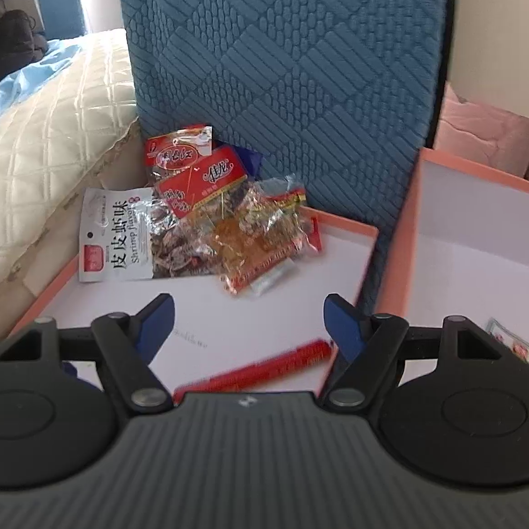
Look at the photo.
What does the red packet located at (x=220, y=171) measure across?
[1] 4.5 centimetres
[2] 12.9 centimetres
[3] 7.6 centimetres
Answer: 1
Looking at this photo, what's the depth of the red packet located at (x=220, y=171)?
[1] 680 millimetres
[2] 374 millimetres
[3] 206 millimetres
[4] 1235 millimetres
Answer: 2
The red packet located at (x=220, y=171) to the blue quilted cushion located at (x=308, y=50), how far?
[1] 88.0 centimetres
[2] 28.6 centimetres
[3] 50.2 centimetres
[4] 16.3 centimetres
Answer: 4
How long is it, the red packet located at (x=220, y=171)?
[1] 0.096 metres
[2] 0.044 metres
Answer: 1
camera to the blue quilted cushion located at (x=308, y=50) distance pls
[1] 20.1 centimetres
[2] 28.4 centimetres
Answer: 2
